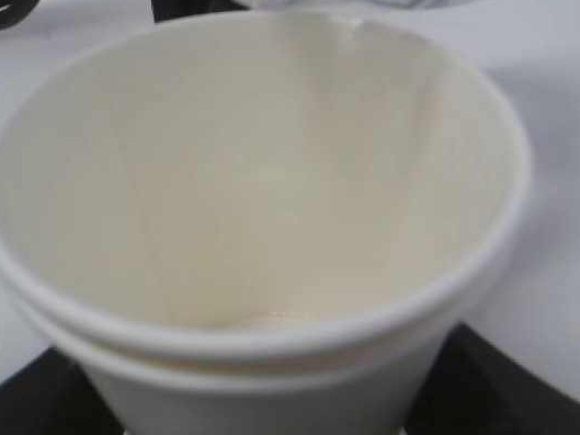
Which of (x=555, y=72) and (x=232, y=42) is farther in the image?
(x=555, y=72)

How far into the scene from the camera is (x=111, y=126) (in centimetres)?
10.2

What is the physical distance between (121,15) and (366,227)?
0.324 meters

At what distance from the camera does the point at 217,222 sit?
131 millimetres

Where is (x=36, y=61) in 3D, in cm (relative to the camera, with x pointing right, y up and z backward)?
(-15.8, 9.7, -33.1)

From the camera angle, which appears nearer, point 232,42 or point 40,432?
point 40,432

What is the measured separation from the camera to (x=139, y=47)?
0.328 ft

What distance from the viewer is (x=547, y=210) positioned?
0.211 metres

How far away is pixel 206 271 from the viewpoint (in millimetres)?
139

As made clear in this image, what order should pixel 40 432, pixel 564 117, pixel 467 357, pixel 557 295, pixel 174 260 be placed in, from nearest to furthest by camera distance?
1. pixel 40 432
2. pixel 467 357
3. pixel 174 260
4. pixel 557 295
5. pixel 564 117

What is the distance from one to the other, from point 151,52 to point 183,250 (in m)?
0.049

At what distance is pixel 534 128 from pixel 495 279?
103 millimetres

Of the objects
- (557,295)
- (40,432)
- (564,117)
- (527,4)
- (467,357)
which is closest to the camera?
(40,432)

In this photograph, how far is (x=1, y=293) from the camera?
7.42 inches

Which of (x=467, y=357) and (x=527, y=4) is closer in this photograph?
(x=467, y=357)

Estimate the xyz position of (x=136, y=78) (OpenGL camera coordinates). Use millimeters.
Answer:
(-29, 27, -102)

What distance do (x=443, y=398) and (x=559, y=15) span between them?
1.099ft

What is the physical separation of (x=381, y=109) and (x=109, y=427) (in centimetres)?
7.9

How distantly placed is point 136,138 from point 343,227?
52 millimetres

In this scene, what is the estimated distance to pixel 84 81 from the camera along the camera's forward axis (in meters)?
0.094

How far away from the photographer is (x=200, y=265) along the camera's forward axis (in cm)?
13.7

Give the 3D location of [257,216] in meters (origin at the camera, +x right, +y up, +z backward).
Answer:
(-0.008, 0.000, -0.133)

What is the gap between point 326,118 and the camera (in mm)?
115
